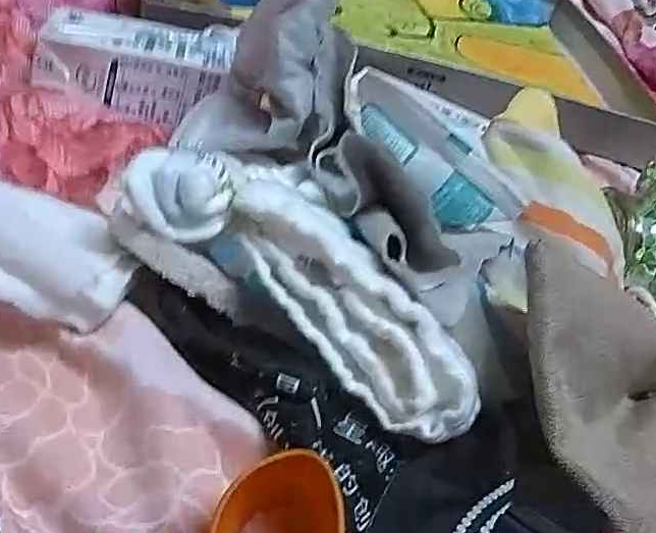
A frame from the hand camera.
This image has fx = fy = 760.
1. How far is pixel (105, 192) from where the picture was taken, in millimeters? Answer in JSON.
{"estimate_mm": 269}
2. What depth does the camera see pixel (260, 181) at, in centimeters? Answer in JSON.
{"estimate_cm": 21.7}
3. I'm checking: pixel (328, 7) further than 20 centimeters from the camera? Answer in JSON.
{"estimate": true}
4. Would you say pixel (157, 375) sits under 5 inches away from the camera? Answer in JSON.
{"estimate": false}
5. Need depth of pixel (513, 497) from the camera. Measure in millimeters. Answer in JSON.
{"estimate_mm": 197}
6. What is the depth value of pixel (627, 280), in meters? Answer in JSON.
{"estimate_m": 0.368}
